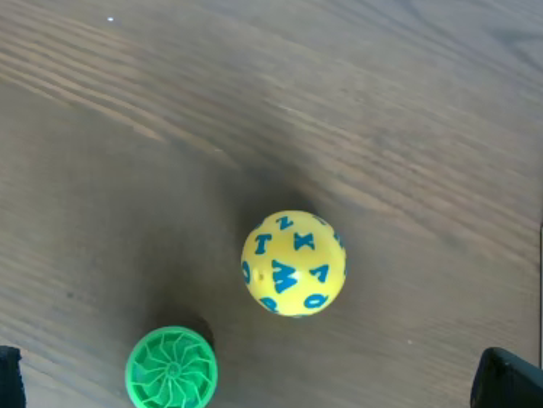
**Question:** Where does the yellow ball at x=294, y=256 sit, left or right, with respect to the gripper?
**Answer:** right

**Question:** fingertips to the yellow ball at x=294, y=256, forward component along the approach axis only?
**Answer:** The yellow ball at x=294, y=256 is 15.5 centimetres ahead.

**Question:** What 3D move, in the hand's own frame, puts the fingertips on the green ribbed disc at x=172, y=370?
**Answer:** You'd move 3.9 centimetres left, 12.6 centimetres down and 12.5 centimetres forward.

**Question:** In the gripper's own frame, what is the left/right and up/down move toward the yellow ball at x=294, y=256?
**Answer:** The alignment correction needed for the yellow ball at x=294, y=256 in gripper coordinates is 2.9 centimetres right and 6.9 centimetres down.

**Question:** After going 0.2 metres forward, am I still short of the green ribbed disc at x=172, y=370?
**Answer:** no

